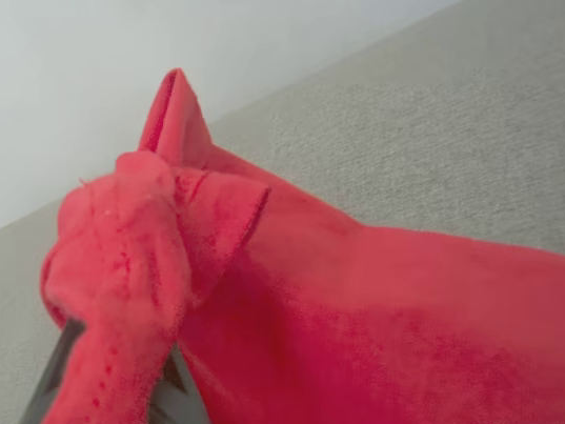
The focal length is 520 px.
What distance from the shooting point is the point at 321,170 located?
1.066ft

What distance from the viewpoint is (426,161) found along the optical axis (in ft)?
0.93

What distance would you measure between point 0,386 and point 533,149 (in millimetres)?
344

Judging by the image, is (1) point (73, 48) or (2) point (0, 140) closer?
(1) point (73, 48)

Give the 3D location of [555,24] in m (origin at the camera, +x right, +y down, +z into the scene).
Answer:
(0.133, -0.092, 0.323)

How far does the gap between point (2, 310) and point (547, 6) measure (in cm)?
43.4

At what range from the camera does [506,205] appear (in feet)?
0.78

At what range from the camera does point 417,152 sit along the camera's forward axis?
295mm

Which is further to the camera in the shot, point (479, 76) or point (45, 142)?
point (45, 142)

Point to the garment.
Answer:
[407, 408]

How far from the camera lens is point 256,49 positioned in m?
0.54

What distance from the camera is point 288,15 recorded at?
0.52 meters

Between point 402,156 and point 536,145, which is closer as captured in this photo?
point 536,145

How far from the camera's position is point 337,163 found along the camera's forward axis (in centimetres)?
32.4

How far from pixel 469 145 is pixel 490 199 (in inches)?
1.65

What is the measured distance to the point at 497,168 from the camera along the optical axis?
0.844 ft

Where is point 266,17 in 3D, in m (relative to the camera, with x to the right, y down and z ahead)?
(-0.018, -0.177, 0.524)

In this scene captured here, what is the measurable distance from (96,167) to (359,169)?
0.43 metres
